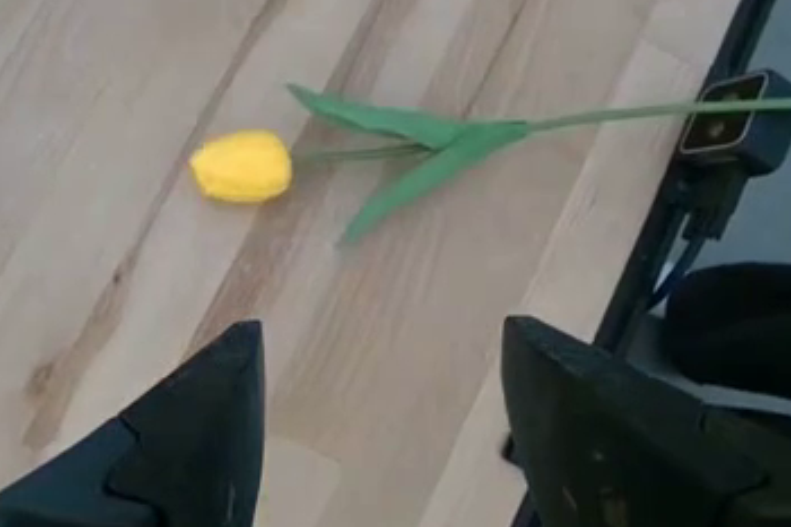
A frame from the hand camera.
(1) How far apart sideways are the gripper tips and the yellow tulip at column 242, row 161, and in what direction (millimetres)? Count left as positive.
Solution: +41
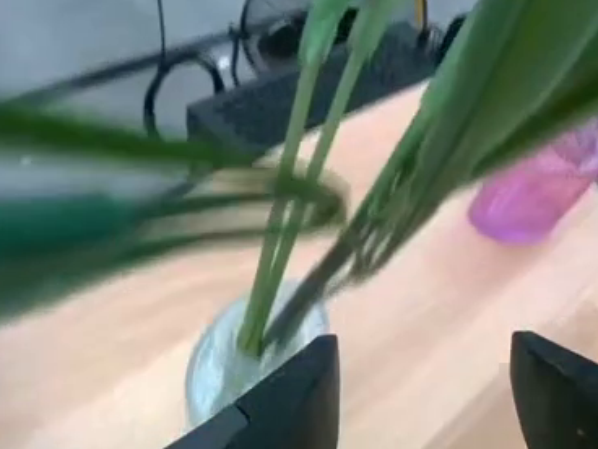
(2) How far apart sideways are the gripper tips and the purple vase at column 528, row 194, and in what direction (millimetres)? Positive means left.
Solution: -84
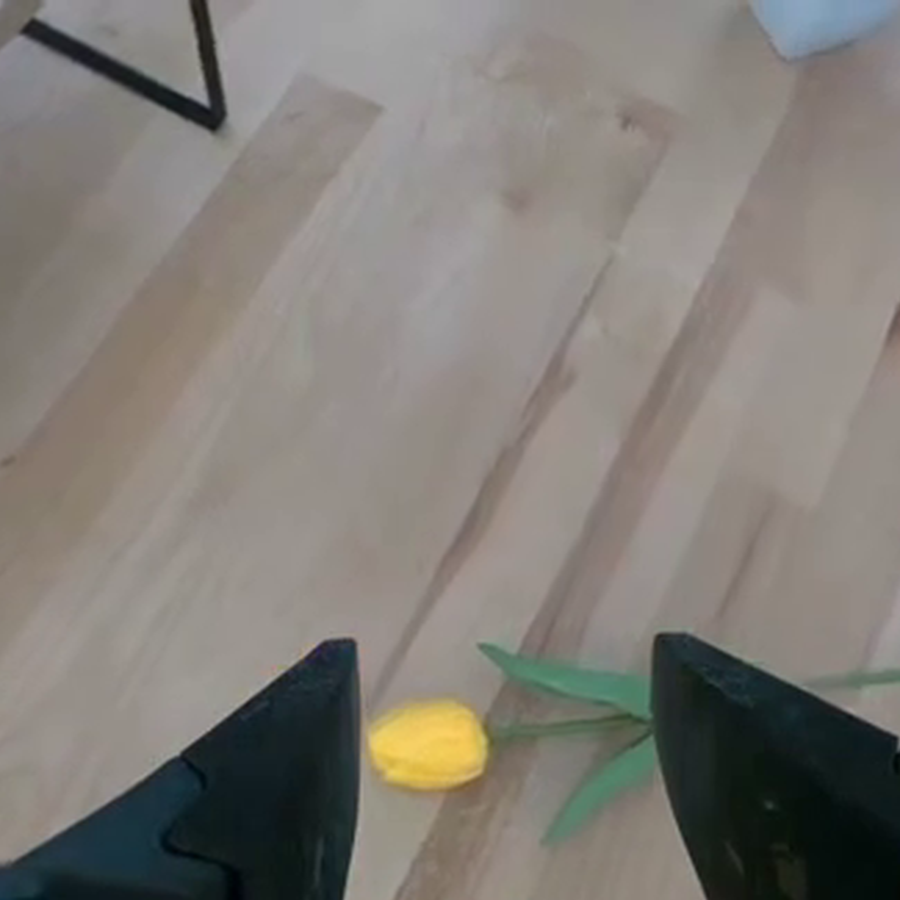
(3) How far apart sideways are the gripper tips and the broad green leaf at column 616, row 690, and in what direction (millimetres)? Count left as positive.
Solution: -73
